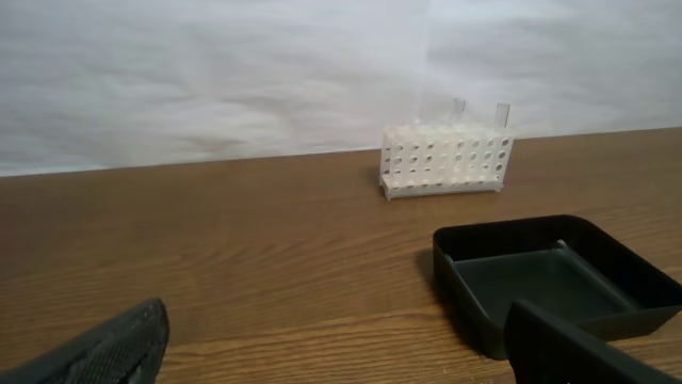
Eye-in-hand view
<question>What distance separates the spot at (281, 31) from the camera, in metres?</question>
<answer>It's about 0.536 m away.</answer>
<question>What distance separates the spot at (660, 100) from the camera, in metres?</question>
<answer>It's about 0.727 m away.</answer>
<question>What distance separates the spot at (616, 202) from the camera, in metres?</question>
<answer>It's about 0.495 m away.</answer>
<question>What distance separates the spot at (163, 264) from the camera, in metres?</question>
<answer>It's about 0.379 m away.</answer>
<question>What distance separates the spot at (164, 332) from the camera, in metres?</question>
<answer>It's about 0.097 m away.</answer>
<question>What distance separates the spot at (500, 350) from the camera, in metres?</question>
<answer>It's about 0.271 m away.</answer>
